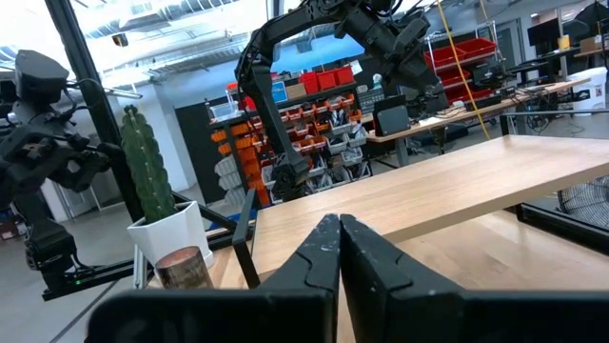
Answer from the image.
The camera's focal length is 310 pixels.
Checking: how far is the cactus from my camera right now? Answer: Roughly 24.1in
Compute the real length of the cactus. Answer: Roughly 9.3in
